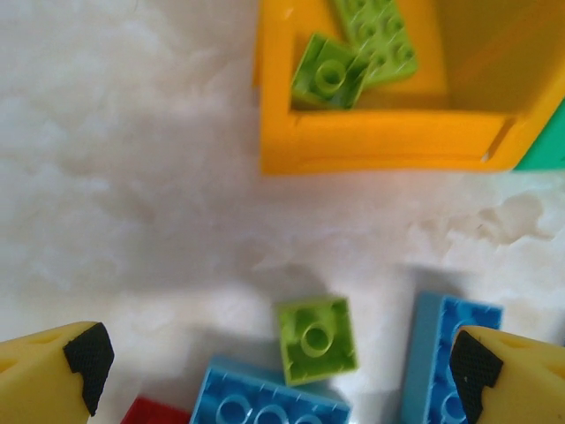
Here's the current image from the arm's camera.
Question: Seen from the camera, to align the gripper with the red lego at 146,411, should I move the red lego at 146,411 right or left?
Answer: right

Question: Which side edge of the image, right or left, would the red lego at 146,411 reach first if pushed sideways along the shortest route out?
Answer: left

